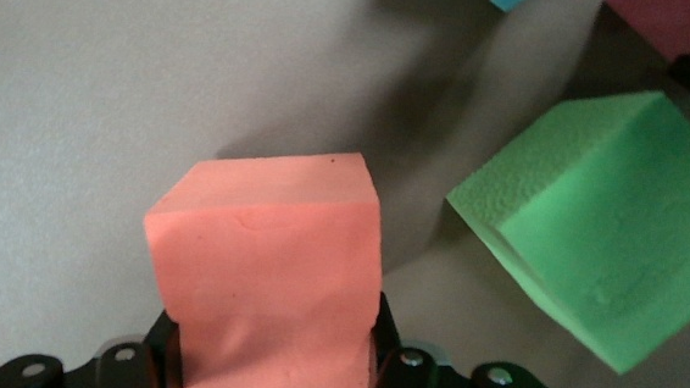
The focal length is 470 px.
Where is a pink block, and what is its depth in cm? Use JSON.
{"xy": [263, 244], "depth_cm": 12.1}
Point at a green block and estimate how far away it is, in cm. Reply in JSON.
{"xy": [583, 208], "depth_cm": 13.3}
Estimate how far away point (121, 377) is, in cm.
10.6
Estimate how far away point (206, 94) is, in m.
0.18
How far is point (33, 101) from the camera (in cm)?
18.0
